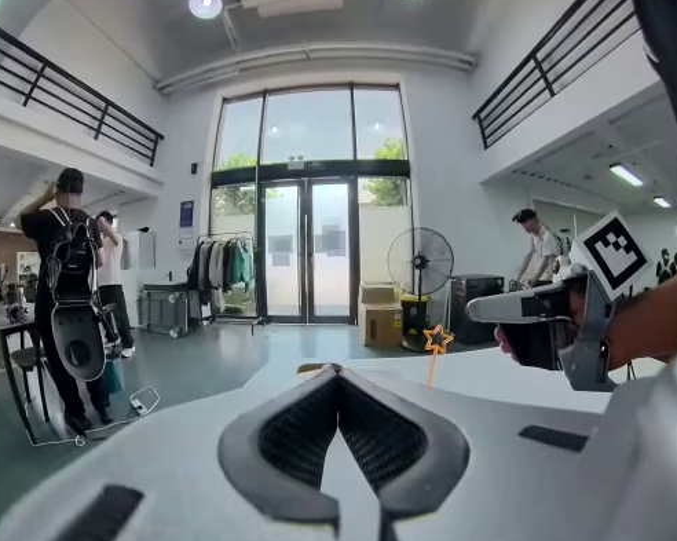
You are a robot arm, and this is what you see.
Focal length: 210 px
est. distance point (x=308, y=197) to point (x=476, y=248) (feet): 9.9
est. distance point (x=474, y=102) to point (x=253, y=303) (feet): 19.1
est. distance point (x=326, y=87) to point (x=348, y=350) (feet): 15.7
distance camera to point (x=476, y=248) (feet): 10.4
point (x=308, y=197) z distance from camera (feet): 11.4
camera-to-point (x=474, y=102) distance (feet): 10.0
point (x=253, y=303) depth value (feet): 11.7
